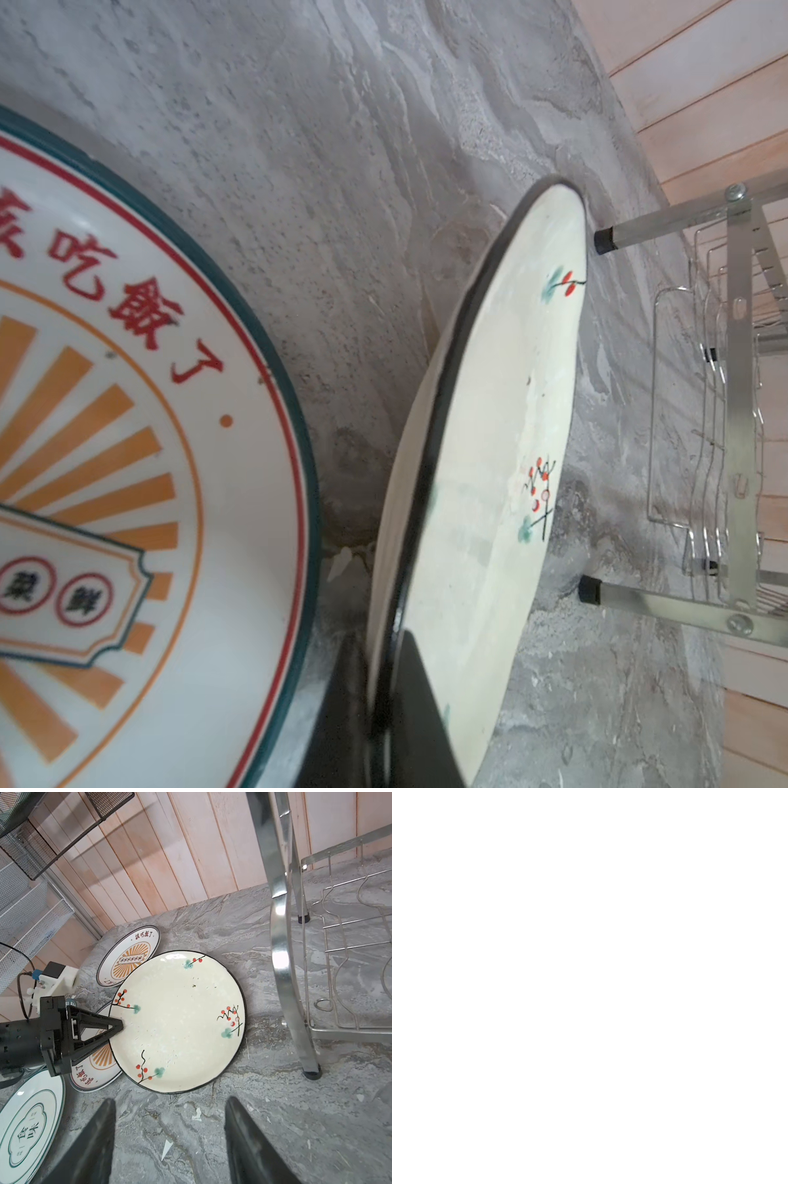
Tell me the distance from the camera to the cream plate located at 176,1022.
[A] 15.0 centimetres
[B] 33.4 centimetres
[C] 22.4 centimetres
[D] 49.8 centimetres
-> B
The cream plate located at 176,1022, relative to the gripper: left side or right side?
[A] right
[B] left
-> A
